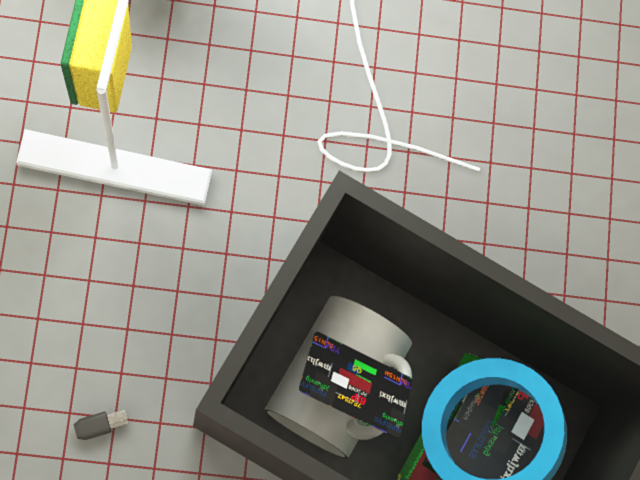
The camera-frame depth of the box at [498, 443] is 962 mm.
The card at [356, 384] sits 940 mm from the camera.
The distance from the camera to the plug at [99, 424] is 1013 mm.
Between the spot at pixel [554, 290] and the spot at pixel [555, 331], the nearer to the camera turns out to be the spot at pixel [555, 331].
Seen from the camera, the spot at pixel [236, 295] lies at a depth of 1060 mm.
